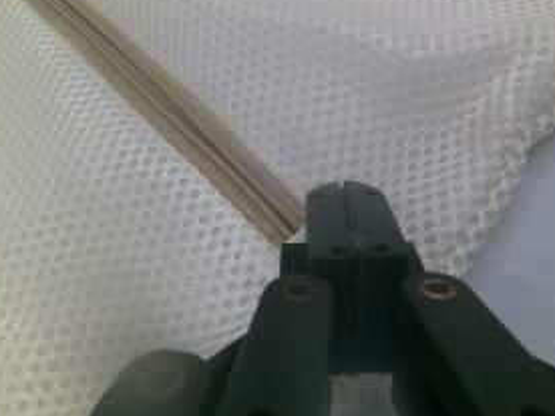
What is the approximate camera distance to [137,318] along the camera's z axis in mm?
92

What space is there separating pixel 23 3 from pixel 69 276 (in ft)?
0.392

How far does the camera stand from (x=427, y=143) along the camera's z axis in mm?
98

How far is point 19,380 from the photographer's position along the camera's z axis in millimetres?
88

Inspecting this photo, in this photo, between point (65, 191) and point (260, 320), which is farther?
point (65, 191)

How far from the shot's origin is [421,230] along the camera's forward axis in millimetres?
90

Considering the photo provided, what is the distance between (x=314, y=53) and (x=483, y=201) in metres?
0.056

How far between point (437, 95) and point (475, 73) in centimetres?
1.0

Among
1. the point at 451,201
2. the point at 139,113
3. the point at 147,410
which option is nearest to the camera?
the point at 147,410

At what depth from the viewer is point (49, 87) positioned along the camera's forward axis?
13.4 centimetres

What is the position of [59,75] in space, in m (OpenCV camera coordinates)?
(-0.066, -0.041, 0.136)

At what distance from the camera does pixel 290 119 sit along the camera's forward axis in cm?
10.9

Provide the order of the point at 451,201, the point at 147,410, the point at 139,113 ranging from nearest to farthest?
the point at 147,410, the point at 451,201, the point at 139,113

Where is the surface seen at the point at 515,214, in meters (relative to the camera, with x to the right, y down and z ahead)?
(0.064, 0.002, 0.113)

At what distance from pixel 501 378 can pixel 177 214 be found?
72mm

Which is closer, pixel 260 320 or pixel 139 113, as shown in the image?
pixel 260 320

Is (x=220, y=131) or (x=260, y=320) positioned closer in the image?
(x=260, y=320)

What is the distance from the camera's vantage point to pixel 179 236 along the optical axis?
98 mm

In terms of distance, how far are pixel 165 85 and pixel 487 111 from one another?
88mm

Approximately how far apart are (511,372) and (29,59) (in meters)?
0.158

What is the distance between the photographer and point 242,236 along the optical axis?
0.095 m

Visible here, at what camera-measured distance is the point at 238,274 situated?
91 mm

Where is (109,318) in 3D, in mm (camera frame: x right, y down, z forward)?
(-34, 23, 92)
